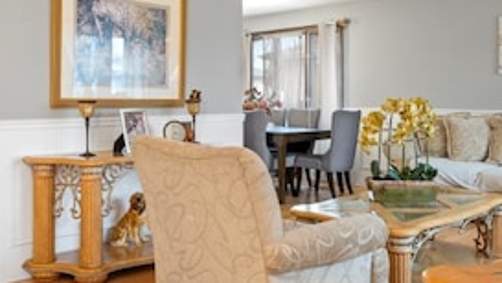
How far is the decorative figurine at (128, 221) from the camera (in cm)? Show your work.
Opposite edges: (135, 192), (128, 246)
True size ≈ 37.6 cm
Size in the image = √((135 - 128)² + (246 - 192)²) = 54 px
Focal length ≈ 530 px
Depth = focal length × true size / size in the image = 530 × 37.6 / 54 = 369.0 cm
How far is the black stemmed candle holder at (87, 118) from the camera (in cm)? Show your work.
Opposite edges: (86, 100), (86, 158)
True size ≈ 37.1 cm
Size in the image = 158 - 100 = 58 px
Depth = focal length × true size / size in the image = 530 × 37.1 / 58 = 339.0 cm
